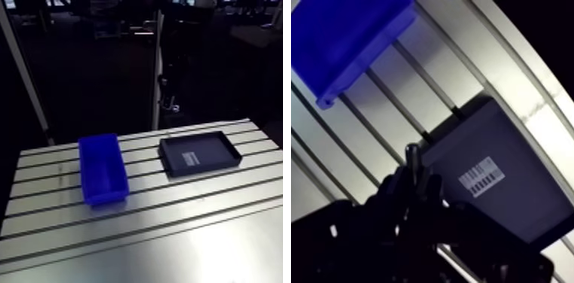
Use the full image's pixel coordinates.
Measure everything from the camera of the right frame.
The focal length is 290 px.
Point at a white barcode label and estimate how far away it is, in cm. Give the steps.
Pixel: (480, 177)
Edges: (466, 188), (497, 165)
Size in the image = sqrt((497 - 466)^2 + (188 - 165)^2) = 39 px
True size: about 5.1 cm
Depth = focal length * true size / size in the image = 290 * 5.1 / 39 = 37.9 cm
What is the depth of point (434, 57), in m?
0.338
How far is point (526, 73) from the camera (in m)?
0.346
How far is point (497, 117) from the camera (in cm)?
35.1
